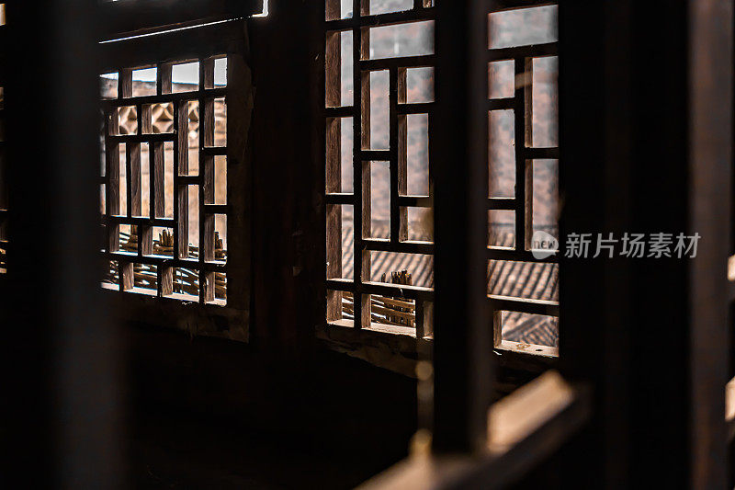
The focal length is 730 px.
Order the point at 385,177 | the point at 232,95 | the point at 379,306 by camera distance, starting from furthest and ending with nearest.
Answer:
1. the point at 385,177
2. the point at 379,306
3. the point at 232,95

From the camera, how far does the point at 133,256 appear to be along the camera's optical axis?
13.5 feet

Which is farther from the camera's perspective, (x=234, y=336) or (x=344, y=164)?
(x=344, y=164)

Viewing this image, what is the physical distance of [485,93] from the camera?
1.96 feet

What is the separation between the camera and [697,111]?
854 mm

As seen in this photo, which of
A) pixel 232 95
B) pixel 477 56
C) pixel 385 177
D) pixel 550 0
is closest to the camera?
pixel 477 56

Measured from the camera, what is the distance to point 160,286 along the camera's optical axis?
158 inches

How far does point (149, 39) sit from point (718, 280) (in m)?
3.61

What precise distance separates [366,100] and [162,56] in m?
1.39

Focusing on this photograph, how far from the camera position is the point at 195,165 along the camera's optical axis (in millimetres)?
10469

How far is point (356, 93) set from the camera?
10.2 feet

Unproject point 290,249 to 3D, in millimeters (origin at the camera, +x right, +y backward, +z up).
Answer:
(-357, -3408, -21)

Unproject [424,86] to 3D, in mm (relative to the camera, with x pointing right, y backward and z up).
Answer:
(570, -7262, 1568)

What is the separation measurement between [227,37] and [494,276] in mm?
1753

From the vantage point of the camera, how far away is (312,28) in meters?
3.27

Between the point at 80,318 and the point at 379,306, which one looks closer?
the point at 80,318

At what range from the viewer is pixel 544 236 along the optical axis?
8.96ft

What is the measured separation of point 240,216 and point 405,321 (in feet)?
3.43

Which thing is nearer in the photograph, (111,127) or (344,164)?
(111,127)

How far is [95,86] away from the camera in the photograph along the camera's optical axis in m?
0.30

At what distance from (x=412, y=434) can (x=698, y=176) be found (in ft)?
8.10

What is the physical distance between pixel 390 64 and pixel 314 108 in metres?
0.48

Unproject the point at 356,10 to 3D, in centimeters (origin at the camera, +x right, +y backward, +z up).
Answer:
(-5, -308, 99)
